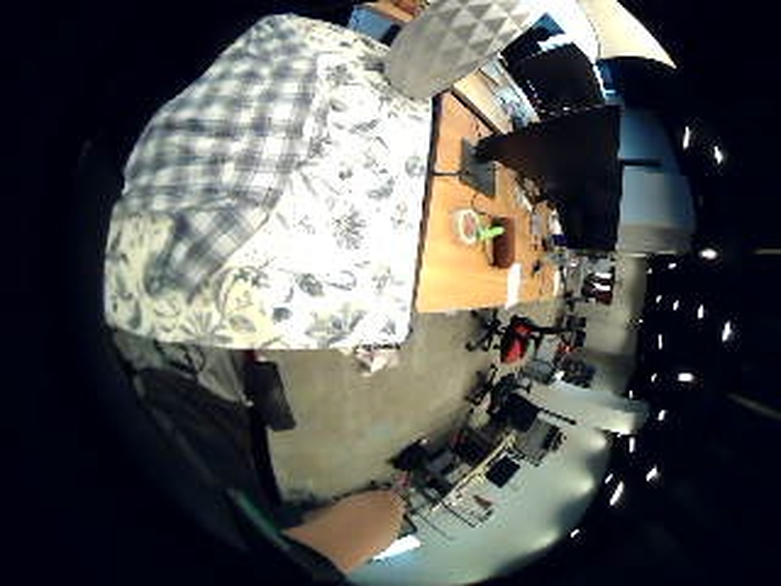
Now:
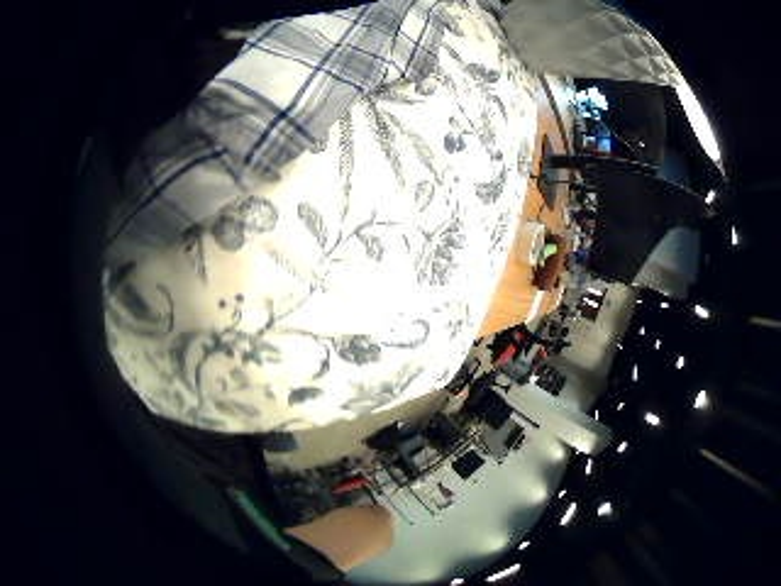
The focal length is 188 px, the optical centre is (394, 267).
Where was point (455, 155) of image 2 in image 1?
[347, 180]
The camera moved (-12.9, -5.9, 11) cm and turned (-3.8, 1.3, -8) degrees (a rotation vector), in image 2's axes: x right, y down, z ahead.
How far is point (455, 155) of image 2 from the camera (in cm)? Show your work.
Match in image 1: (347, 180)
Lens distortion: too large to triangulate
Depth ≈ 16.0 cm
